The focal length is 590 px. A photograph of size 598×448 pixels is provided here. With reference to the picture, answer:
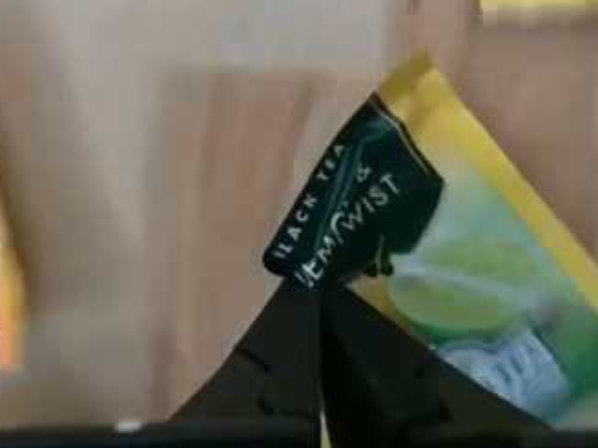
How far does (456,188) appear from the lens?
0.350ft

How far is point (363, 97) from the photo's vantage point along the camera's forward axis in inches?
4.26

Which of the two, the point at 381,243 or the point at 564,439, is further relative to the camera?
the point at 381,243

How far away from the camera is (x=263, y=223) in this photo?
0.115 metres

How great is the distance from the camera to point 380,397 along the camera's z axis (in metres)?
0.068

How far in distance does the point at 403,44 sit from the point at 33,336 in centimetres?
9.5

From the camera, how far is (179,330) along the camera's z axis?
122 millimetres

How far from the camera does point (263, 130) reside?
110mm

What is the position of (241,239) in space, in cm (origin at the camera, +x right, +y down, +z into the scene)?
(-1.1, 0.3, 11.6)

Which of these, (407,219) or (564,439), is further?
(407,219)

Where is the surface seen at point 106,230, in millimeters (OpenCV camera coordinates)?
(-39, 1, 117)

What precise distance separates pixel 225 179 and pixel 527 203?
0.056 m

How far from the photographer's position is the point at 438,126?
0.105 m

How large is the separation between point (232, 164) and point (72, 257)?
3.9cm

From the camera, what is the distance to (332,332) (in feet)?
0.281

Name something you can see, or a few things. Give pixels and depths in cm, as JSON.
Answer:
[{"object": "sachet", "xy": [482, 279], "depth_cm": 10.9}]

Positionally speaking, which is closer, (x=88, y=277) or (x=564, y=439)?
(x=564, y=439)

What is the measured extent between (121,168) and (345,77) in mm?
46
